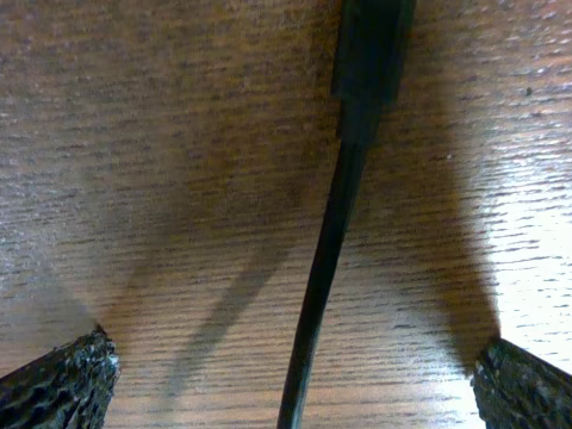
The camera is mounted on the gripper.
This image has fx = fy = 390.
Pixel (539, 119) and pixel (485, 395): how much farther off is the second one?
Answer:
approx. 0.9 in
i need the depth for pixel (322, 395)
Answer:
approx. 4.1 in
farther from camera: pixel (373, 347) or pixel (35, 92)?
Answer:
pixel (373, 347)
